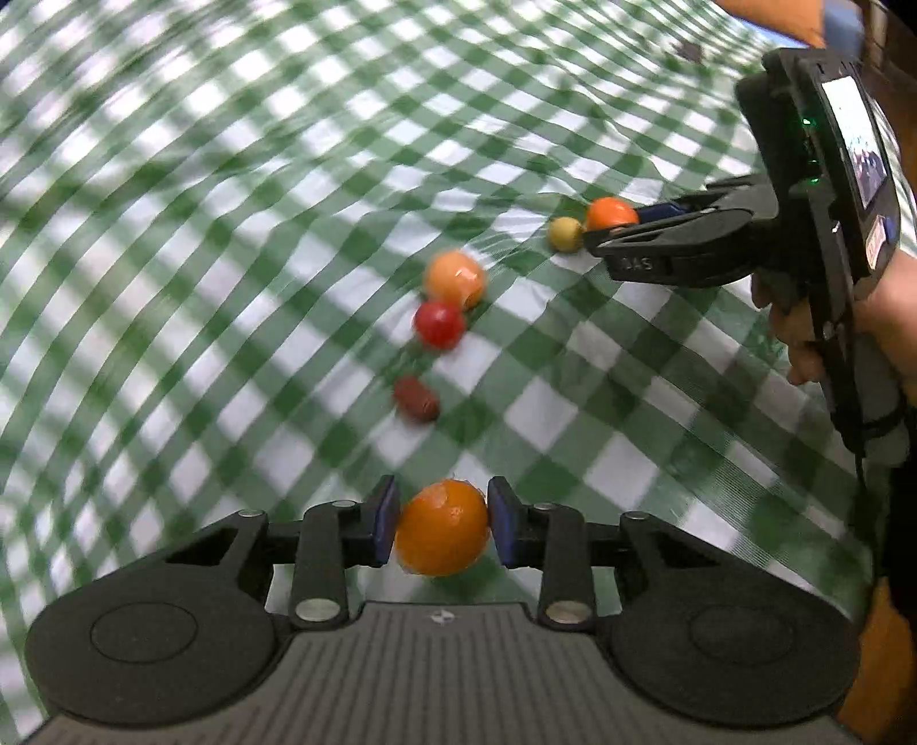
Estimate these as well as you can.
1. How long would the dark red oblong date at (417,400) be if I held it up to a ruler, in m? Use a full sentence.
The estimate for the length of the dark red oblong date at (417,400) is 0.032 meters.
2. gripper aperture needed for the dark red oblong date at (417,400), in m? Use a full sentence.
Width-wise, the dark red oblong date at (417,400) comes in at 0.022 meters.
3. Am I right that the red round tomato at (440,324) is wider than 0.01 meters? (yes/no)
Yes
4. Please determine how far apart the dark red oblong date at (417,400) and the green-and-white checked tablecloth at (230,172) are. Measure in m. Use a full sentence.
Taking depth into account, the dark red oblong date at (417,400) and the green-and-white checked tablecloth at (230,172) are 0.295 meters apart.
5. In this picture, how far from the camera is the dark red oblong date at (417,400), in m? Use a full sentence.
Along the camera's viewing axis, the dark red oblong date at (417,400) is 0.239 meters out.
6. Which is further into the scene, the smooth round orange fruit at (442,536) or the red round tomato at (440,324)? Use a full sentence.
Of the smooth round orange fruit at (442,536) and the red round tomato at (440,324), the more distant from the viewpoint is the red round tomato.
